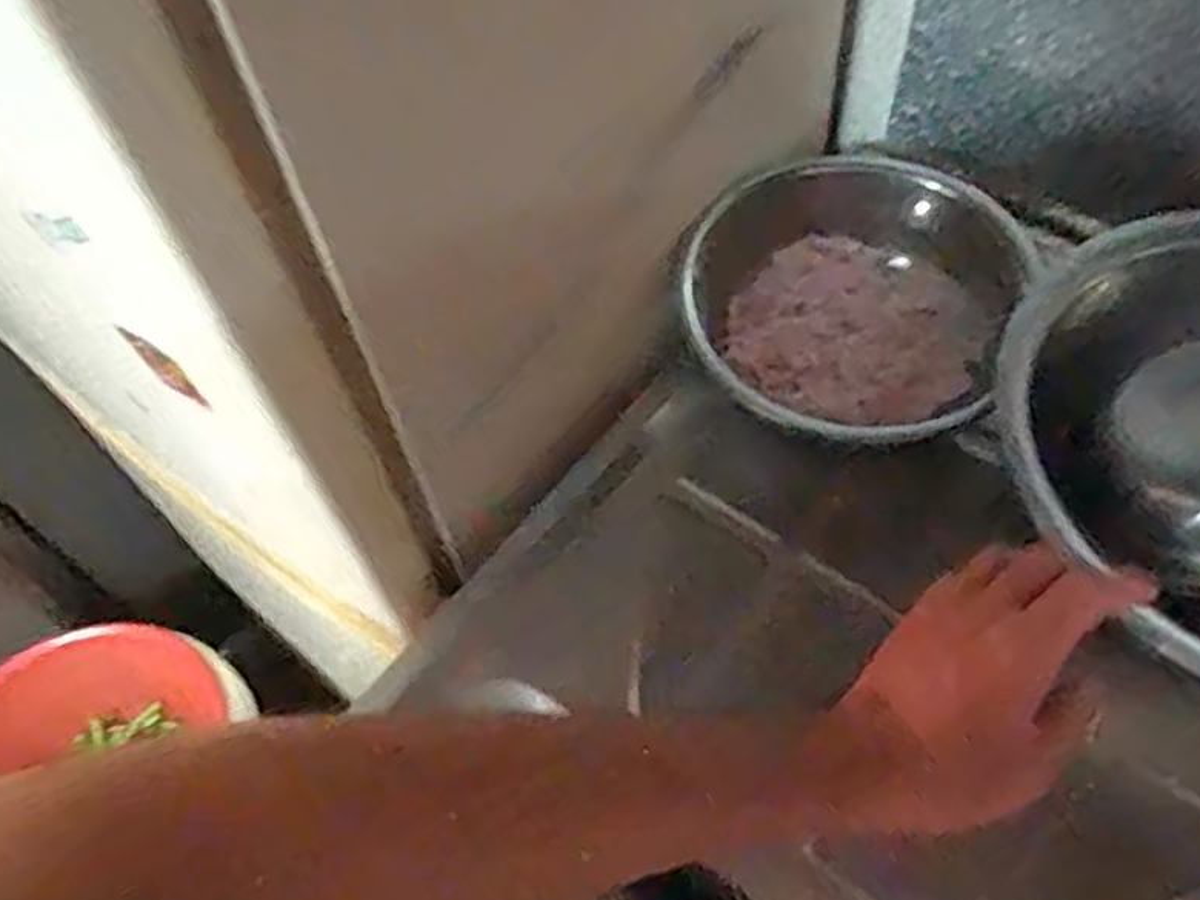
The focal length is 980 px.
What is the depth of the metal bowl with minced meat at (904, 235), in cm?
66.3
